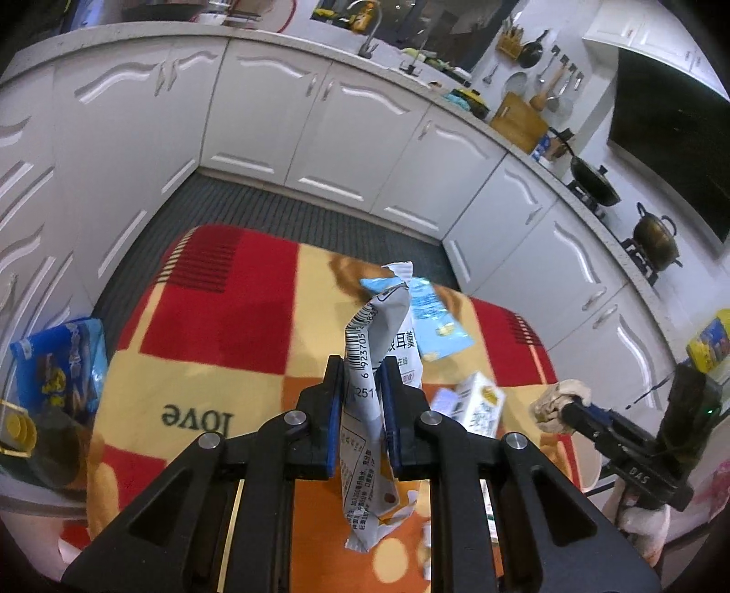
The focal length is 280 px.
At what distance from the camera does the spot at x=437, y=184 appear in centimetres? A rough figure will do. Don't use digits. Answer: one hundred thirty-one centimetres
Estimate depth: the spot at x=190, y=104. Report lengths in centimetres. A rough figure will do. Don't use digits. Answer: seventy-one centimetres
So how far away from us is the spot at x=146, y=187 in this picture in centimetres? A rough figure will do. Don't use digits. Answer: sixty-eight centimetres
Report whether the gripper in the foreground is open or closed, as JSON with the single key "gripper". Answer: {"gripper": "closed"}
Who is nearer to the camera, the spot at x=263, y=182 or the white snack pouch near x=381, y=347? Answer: the white snack pouch near x=381, y=347
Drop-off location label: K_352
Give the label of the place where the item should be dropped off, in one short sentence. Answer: The item should be dropped off at K_352.
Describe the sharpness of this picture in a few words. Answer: Somewhat soft and grainy
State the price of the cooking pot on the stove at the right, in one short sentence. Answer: I can't tell the pot's price from the photo.
